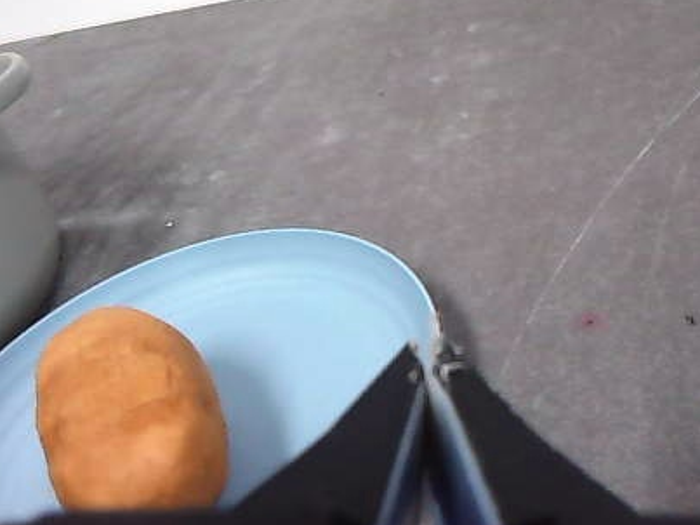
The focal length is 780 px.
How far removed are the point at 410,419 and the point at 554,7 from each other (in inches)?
20.67

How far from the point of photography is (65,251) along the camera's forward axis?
467mm

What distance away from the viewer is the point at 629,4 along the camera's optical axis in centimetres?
53.0

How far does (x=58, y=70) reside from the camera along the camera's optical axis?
76.7 centimetres

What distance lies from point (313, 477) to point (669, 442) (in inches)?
7.73

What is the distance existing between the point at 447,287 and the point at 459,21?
12.59 inches

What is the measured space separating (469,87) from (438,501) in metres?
0.415

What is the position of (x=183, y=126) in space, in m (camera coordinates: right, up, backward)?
(-0.120, 0.099, -0.575)

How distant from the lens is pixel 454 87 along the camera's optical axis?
50.2cm

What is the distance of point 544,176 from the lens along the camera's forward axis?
0.389 metres

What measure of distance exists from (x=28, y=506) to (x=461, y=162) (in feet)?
0.840

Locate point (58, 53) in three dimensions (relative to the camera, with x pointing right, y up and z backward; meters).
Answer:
(-0.293, 0.212, -0.815)

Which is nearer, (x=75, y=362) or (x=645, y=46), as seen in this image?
(x=75, y=362)

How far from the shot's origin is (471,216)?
0.380m

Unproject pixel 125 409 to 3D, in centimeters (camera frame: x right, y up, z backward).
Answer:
(-6.8, -4.5, -25.4)

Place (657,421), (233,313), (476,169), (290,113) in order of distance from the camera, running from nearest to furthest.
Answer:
(657,421) → (233,313) → (476,169) → (290,113)

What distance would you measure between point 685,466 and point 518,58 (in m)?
0.335

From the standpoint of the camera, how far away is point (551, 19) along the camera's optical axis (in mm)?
545

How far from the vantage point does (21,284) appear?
0.375m

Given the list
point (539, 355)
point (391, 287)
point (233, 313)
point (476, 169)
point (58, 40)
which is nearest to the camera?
point (539, 355)

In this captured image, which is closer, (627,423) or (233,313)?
(627,423)

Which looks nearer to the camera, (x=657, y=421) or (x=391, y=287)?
(x=657, y=421)

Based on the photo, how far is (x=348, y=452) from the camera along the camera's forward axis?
0.303ft
